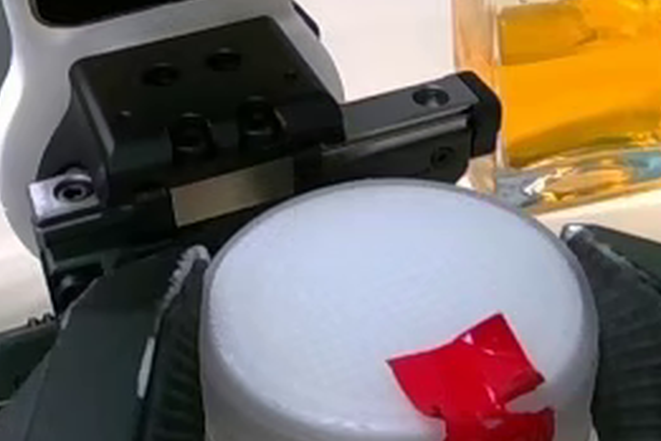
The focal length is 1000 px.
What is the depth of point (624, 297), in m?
0.08
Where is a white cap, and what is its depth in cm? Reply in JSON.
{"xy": [358, 277], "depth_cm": 9.3}
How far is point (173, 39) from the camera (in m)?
0.15
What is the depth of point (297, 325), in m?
0.09
